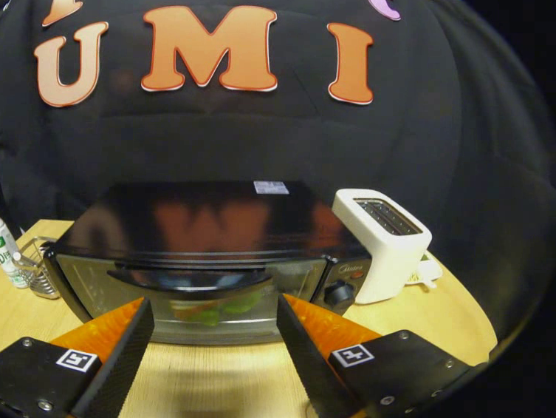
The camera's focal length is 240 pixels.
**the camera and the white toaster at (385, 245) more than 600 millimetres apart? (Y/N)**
N.

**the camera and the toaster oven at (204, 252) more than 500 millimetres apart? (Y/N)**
N.

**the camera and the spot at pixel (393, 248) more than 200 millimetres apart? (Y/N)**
Y.

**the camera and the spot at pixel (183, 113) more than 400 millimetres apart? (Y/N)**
Y.

